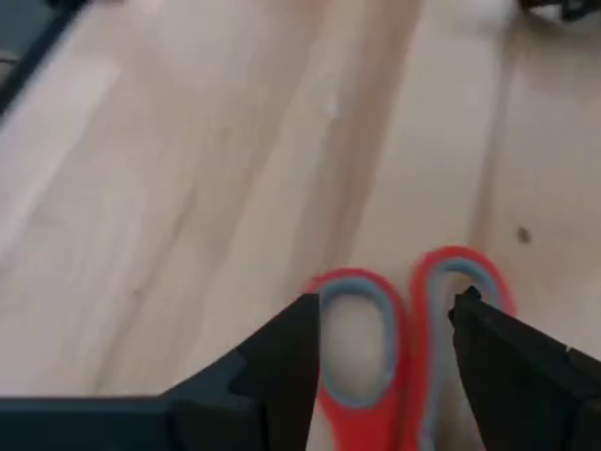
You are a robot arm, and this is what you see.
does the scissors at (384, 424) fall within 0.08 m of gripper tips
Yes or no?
yes
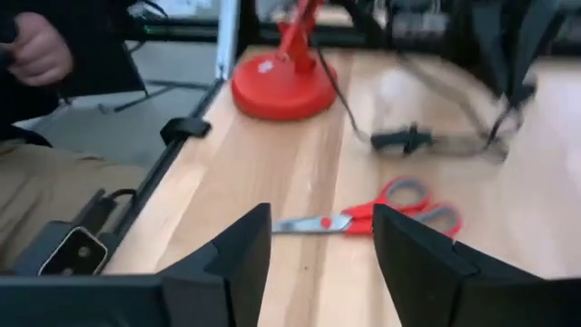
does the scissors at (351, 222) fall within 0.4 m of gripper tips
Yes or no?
yes
